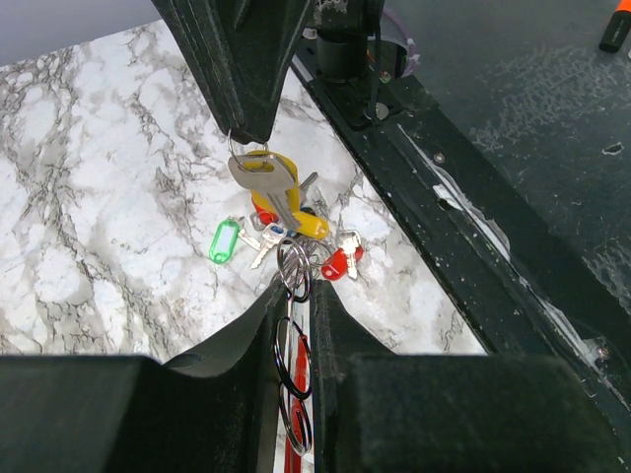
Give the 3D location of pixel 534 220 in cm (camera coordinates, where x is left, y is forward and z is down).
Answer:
(-21.9, 38.9, -2.2)

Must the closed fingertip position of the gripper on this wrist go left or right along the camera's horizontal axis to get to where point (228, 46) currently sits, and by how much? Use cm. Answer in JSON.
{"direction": "left", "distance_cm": 2.1}

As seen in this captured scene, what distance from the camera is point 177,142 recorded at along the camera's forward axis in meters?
0.463

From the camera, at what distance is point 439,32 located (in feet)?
1.793

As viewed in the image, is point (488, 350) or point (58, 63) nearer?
point (488, 350)

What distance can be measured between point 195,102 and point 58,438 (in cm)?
52.4

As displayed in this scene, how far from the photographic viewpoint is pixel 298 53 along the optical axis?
0.521 meters

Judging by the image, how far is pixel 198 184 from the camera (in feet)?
1.411

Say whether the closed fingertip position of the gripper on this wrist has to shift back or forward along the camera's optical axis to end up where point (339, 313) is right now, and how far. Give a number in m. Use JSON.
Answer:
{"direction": "back", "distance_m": 0.043}

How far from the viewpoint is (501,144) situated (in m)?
0.440

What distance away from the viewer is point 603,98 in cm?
47.1

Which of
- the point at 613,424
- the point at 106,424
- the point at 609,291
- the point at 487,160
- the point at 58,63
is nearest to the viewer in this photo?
the point at 106,424

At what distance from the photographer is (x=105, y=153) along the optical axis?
0.459 m

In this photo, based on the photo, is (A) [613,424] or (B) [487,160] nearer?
(A) [613,424]

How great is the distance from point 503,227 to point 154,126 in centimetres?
42.1

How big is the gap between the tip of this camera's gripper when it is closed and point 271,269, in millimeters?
230

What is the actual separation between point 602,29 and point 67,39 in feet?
2.572

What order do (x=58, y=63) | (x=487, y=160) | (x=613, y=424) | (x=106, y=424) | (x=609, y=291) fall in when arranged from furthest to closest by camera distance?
1. (x=58, y=63)
2. (x=487, y=160)
3. (x=609, y=291)
4. (x=613, y=424)
5. (x=106, y=424)

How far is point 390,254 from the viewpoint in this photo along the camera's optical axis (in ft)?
1.242

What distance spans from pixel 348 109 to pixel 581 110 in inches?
11.05

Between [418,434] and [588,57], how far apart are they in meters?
0.645

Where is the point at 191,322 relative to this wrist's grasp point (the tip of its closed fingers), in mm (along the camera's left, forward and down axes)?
(109, 204, 56)

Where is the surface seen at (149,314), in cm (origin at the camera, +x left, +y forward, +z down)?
(15.8, 35.8, 6.8)

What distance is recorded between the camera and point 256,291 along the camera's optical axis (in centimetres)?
36.6

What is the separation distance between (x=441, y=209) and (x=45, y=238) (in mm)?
417

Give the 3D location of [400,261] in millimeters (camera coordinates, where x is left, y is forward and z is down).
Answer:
(-79, 374, 19)

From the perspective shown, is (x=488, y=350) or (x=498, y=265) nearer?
(x=488, y=350)
